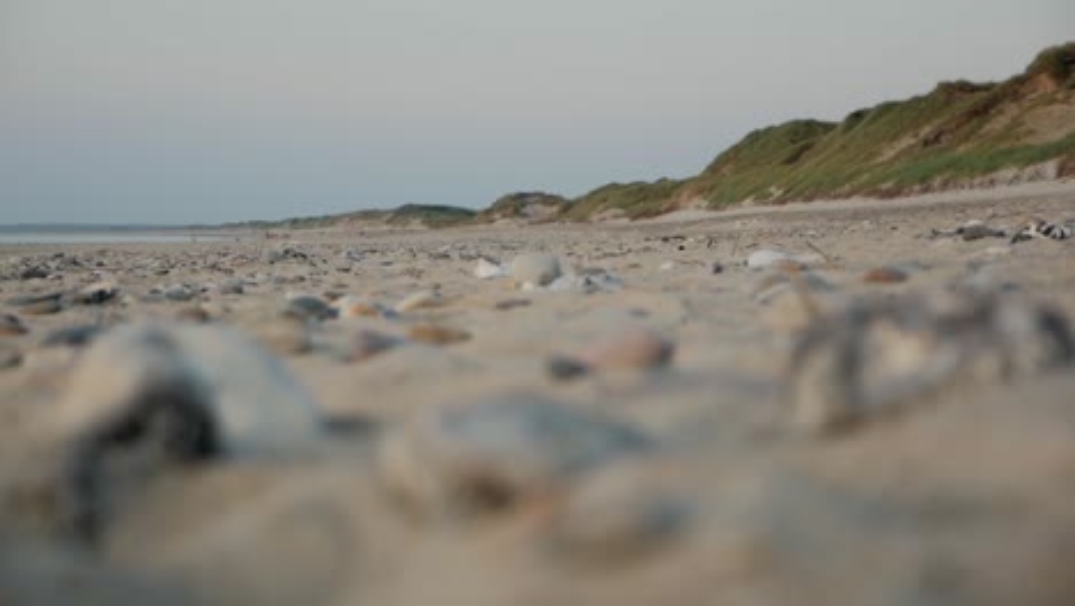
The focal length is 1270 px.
The longest visible dimension of the stone at pixel <497, 455> is 0.047 m.
